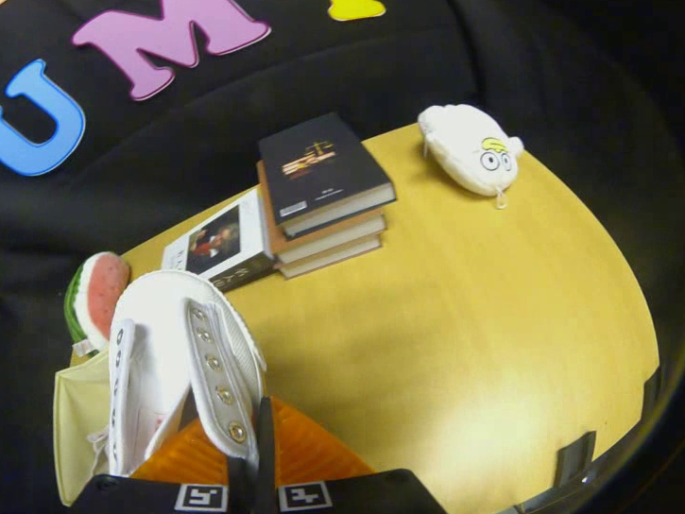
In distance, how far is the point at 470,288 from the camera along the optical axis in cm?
40.3

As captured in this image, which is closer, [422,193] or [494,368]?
[494,368]

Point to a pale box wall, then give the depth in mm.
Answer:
(79, 436), 244 mm

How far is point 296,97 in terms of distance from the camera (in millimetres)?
639

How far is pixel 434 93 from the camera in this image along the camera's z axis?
74.9cm

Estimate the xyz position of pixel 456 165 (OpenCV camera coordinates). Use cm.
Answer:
(18.7, -16.0, 44.5)

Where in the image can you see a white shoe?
(169, 350)

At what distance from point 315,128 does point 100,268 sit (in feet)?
1.847

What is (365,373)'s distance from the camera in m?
0.370

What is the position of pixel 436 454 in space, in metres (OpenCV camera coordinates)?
(0.131, 0.250, 0.279)

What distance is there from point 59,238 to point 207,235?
530 mm

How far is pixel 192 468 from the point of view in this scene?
0.221ft

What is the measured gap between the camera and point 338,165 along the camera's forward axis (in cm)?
44.6

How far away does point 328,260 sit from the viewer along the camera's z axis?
0.481 m

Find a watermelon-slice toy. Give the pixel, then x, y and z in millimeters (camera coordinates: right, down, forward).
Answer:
[98,294], at (-488, 83, 483)

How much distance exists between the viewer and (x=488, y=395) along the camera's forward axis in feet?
1.006

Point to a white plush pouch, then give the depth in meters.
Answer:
[470,153], 0.426 meters

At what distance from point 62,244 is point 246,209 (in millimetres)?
616

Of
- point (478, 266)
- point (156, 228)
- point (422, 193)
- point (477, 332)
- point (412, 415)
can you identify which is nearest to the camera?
point (412, 415)

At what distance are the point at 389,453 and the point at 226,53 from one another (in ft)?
2.753
